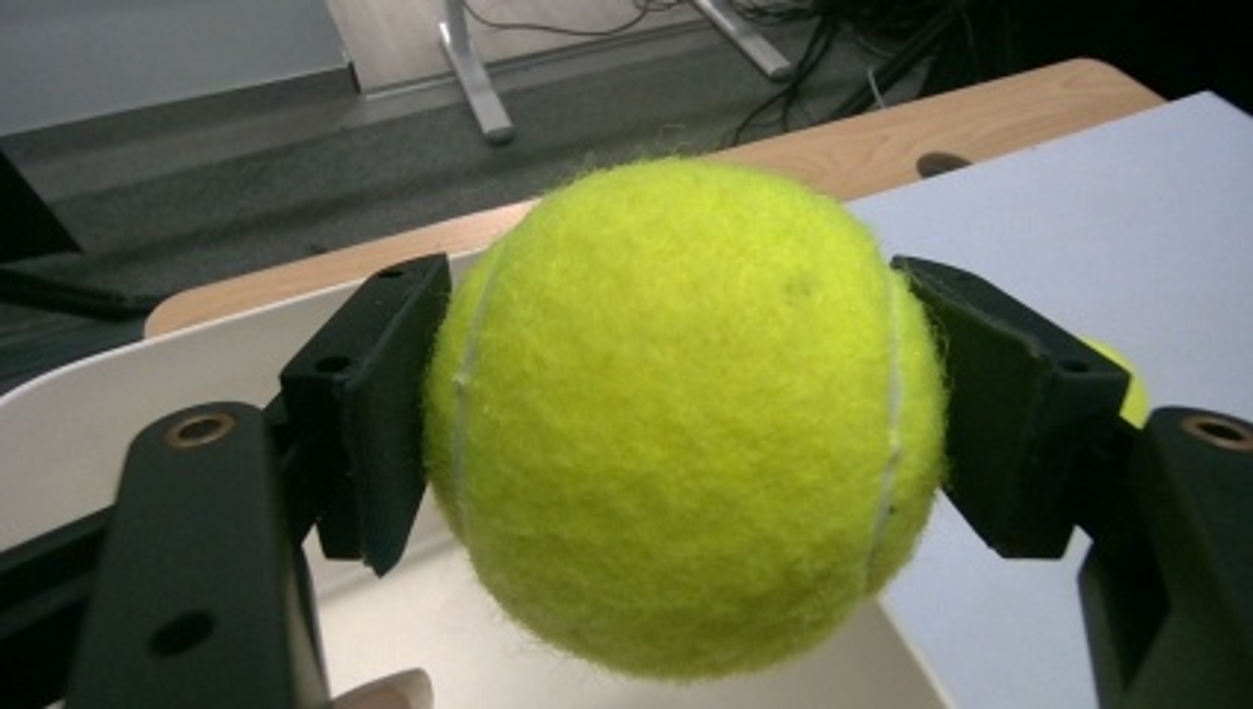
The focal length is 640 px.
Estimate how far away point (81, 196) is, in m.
1.37
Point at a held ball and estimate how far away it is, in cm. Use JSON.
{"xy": [681, 412], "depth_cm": 7.1}
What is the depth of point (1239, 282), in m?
0.40
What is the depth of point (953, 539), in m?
0.29
